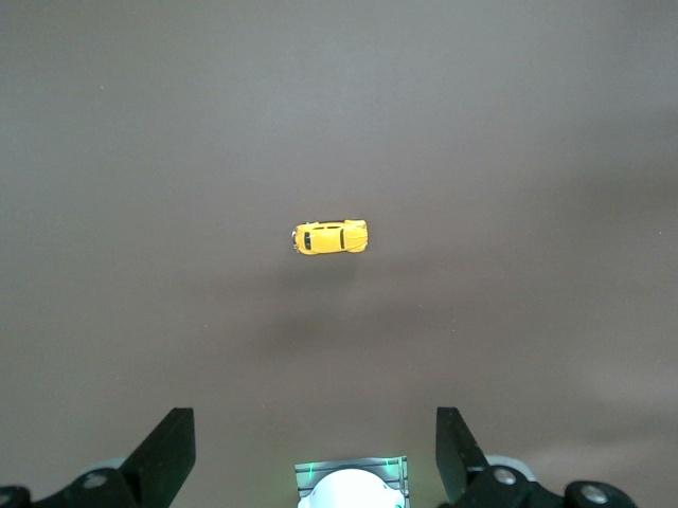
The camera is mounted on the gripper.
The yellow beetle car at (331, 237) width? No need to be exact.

5 cm

